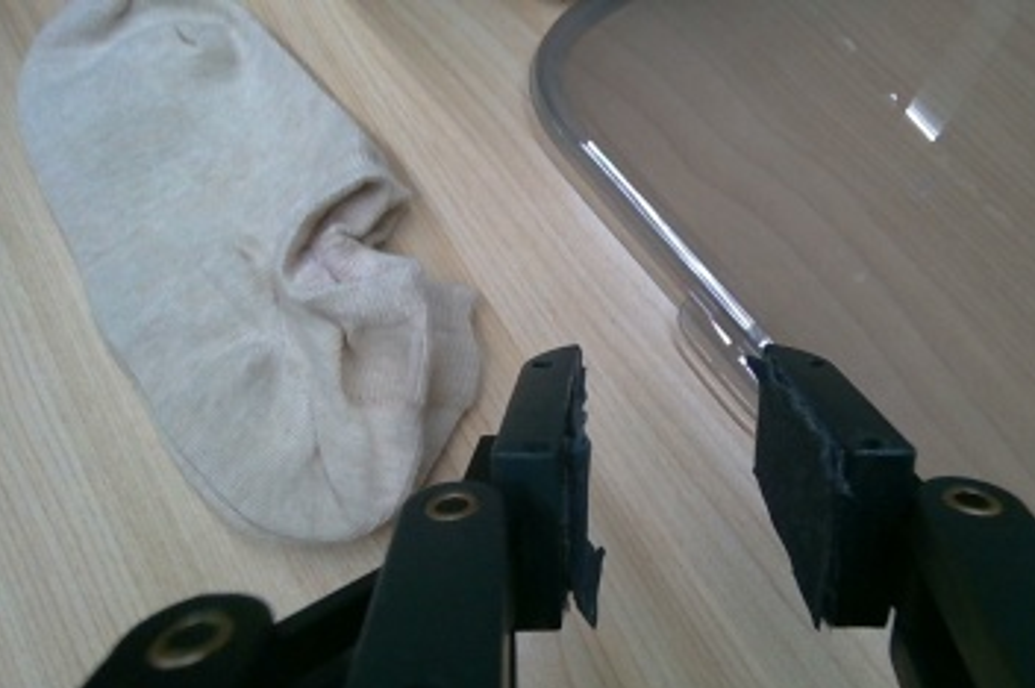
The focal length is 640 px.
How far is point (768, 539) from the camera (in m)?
0.154
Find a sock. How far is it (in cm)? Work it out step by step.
Location: (242, 295)
Edge pixels: (103, 339), (387, 161)
Apparent span = sqrt((387 - 103)**2 + (339 - 161)**2) = 335 px
Actual span ~ 9.0 cm
Depth = focal length * actual span / apparent span = 640 * 9.0 / 335 = 17.2 cm
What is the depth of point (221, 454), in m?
0.156
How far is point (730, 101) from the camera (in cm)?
19.2
